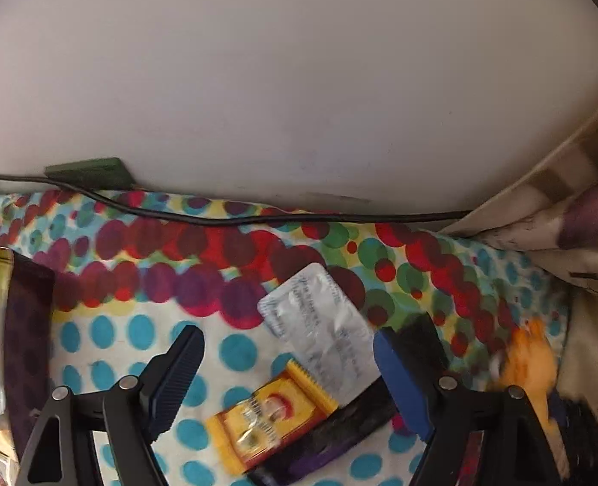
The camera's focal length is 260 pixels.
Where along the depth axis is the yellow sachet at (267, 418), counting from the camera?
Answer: 123 mm.
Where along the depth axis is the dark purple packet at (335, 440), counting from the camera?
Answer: 120 mm.
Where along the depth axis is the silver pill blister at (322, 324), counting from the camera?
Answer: 144 mm.
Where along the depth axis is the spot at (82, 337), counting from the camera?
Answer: 129 mm.
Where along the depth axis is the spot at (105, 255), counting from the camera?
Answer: 152 mm.
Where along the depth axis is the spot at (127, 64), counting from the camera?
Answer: 88 mm.
